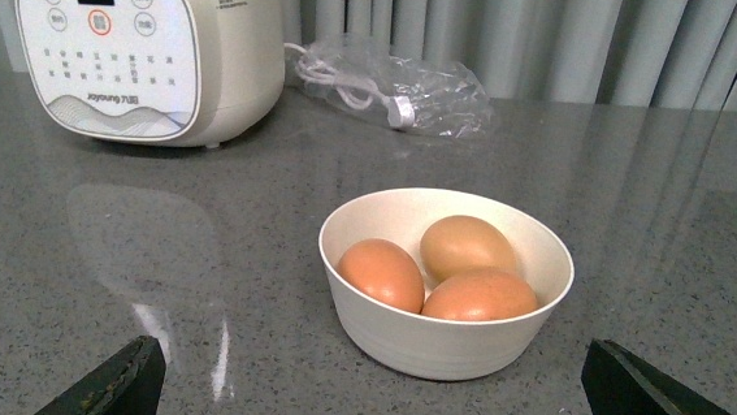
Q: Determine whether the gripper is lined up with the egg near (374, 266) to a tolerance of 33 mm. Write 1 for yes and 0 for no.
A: 0
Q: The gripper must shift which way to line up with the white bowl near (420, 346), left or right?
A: Right
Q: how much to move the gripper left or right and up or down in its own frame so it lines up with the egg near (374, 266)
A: Right by 1.6 cm; down by 6.4 cm
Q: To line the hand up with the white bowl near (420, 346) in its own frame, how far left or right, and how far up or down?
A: Right by 3.3 cm; down by 7.7 cm
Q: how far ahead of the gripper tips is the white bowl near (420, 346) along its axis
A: 8.8 cm
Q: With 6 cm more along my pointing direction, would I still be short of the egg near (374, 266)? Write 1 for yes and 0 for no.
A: 1
